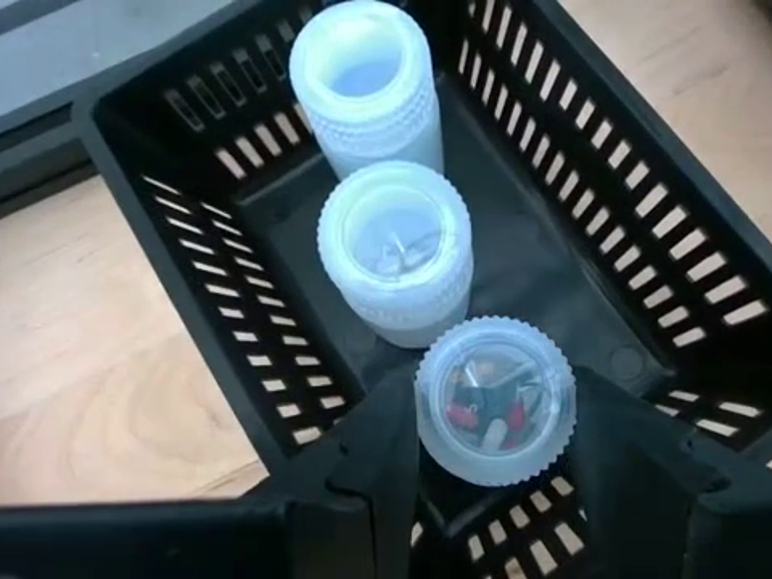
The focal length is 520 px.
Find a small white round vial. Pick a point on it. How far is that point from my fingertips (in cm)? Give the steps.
Where the fingertips would meet: pixel (492, 387), depth ≈ 11.0 cm
Small white round vial: pixel (497, 399), depth ≈ 9.6 cm
Forward = object depth - fingertip depth = 9.6 - 11.0 = -1.4 cm
Right of the fingertips ≈ 0.0 cm
Down from the fingertips ≈ 0.0 cm
Total distance = √(forward² + right² + down²) = √((-1.4)² + 0.0² + 0.0²) = 1.4 cm
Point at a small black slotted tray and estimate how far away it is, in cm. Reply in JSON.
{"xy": [681, 306], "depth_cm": 13.7}
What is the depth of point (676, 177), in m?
0.116
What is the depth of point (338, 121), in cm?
11.2
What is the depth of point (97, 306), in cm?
16.7
